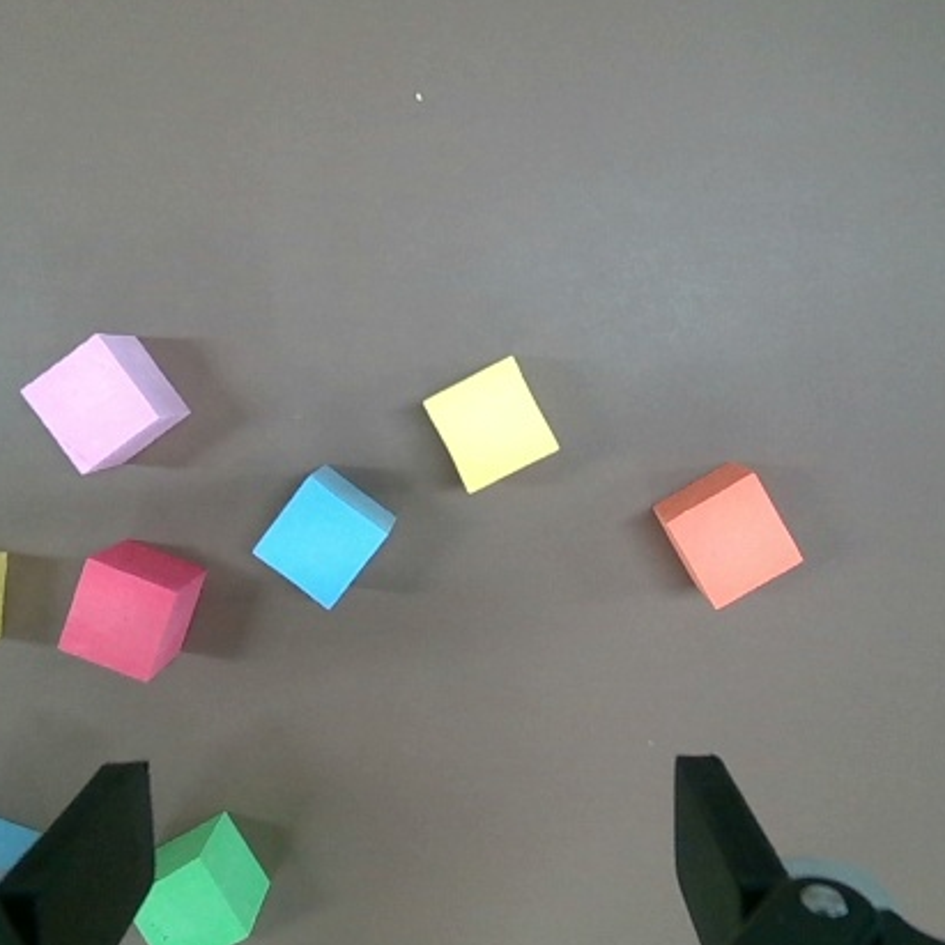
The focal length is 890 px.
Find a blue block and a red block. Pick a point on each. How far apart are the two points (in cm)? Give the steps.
Blue block: at (332, 527), depth: about 53.2 cm
Red block: at (136, 594), depth: about 54.0 cm
Offset in the image plane: about 12.8 cm
Depth offset = 54.0 - 53.2 = 0.8 cm
Total distance = sqrt(offset in the image plane^2 + depth offset^2) = sqrt(12.8^2 + 0.8^2) = 12.8 cm
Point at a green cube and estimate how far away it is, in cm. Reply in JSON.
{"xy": [208, 893], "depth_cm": 55.6}
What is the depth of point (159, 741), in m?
0.611
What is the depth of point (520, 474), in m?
0.588
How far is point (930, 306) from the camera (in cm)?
57.1
